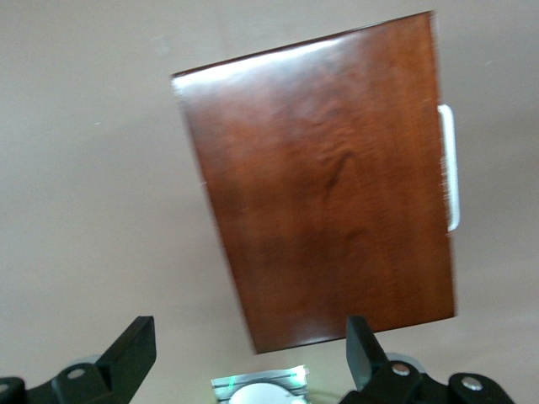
**Question:** To grab the box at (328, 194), do I steer left or right?
**Answer:** Right

**Question:** How far in front of the tool tip does the box sit along the tool axis, ignoring sideways offset in millimetres? Roughly is fine.
**Answer:** Around 194 mm

**Question:** What vertical jog, in the tool frame, puts the fingertips in line with the box in millimetres? Roughly is fine.
**Answer:** Up 58 mm

